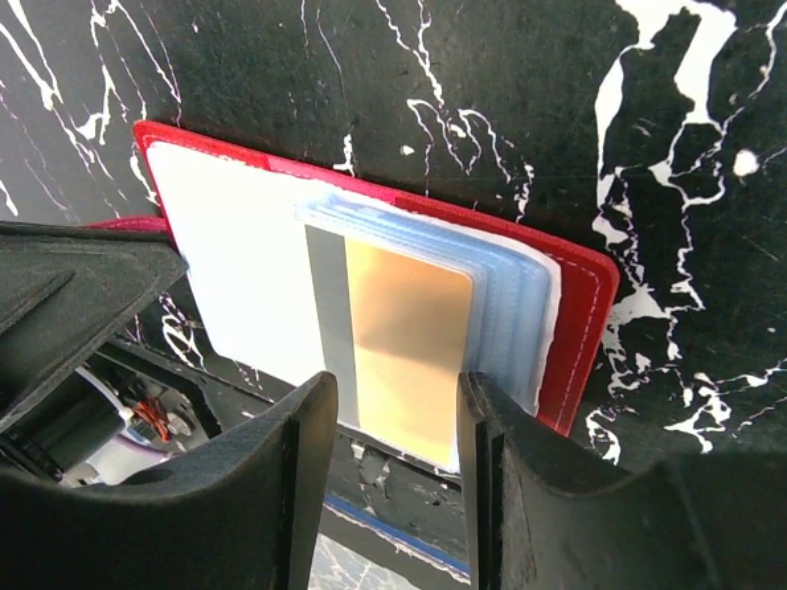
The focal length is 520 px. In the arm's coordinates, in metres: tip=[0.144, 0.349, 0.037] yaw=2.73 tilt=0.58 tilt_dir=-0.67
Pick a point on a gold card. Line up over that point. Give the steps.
Gold card: at (410, 304)
Where the gripper would land: (422, 350)
Gap right in the image ≈ -0.005 m
Gap up in the image ≈ 0.015 m
Image right, in the arm's axes = (cos(yaw), sin(yaw)) = (cos(2.73), sin(2.73)) = (-0.916, 0.400)
Image up, in the arm's axes = (-sin(yaw), cos(yaw)) = (-0.400, -0.916)
Move = gap right · image right + gap up · image up = -0.005 · (-0.916, 0.400) + 0.015 · (-0.400, -0.916) = (-0.001, -0.016) m
Goal = tip + move = (0.144, 0.349) + (-0.001, -0.016) = (0.143, 0.333) m
Distance to move = √((-0.001)² + (-0.016)²) = 0.016 m
Lined up before the move (within 0.02 m)? 0.016 < 0.02, so yes
